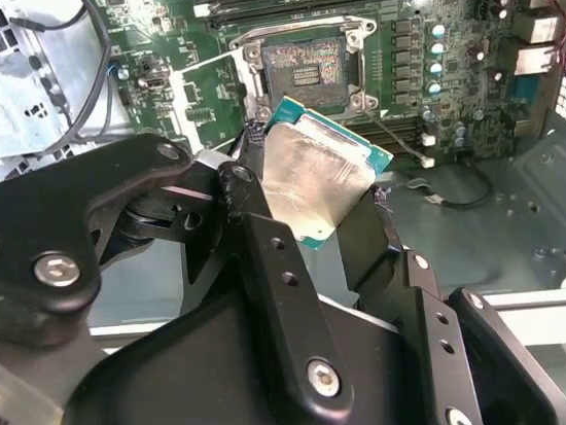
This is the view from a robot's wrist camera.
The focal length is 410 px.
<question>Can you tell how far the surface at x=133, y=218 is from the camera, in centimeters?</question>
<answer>9.9 centimeters.</answer>
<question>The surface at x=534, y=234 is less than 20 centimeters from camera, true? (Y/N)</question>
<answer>N.</answer>
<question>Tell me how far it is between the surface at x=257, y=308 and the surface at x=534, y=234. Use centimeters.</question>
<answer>24.5 centimeters.</answer>
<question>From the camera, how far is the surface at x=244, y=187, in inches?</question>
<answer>4.2 inches.</answer>
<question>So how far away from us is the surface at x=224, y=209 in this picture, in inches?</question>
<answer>3.9 inches.</answer>
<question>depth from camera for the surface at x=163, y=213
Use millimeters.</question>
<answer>103 millimeters.</answer>
